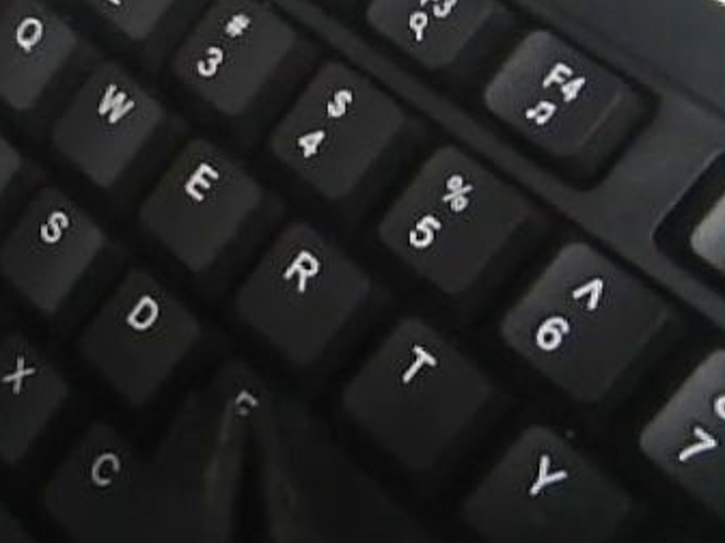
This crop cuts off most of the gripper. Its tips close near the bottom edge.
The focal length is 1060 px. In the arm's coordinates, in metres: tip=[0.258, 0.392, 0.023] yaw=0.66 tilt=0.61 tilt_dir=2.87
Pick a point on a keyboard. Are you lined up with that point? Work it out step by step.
Keyboard: at (199, 78)
Spot straight below the gripper: (288, 513)
Gap right in the picture: about -0.014 m
Gap up in the picture: about 0.058 m
Picture right, in the arm's axes = (cos(yaw), sin(yaw)) = (cos(0.66), sin(0.66)) = (0.790, 0.613)
Picture up, in the arm's axes = (-sin(yaw), cos(yaw)) = (-0.613, 0.790)
Move = gap right * picture right + gap up * picture up = -0.014 * (0.790, 0.613) + 0.058 * (-0.613, 0.790) = (-0.047, 0.037) m
New position = tip + move = (0.258, 0.392) + (-0.047, 0.037) = (0.211, 0.429) m
Distance to move = sqrt((-0.047)^2 + 0.037^2) = 0.060 m
Lined up (within 0.02 m)? 0.060 >= 0.02, so no
